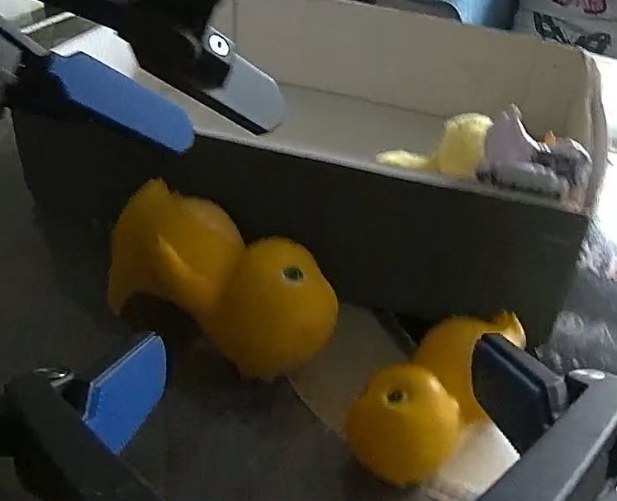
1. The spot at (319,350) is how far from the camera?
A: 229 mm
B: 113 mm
A
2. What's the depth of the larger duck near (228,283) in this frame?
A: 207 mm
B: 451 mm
A
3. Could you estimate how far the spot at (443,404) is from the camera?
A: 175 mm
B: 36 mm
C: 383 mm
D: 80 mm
A
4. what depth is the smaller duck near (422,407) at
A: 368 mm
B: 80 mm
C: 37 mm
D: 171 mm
D
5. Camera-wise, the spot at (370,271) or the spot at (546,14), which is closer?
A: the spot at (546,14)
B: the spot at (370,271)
B
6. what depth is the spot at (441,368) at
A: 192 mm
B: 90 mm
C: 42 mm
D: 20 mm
A
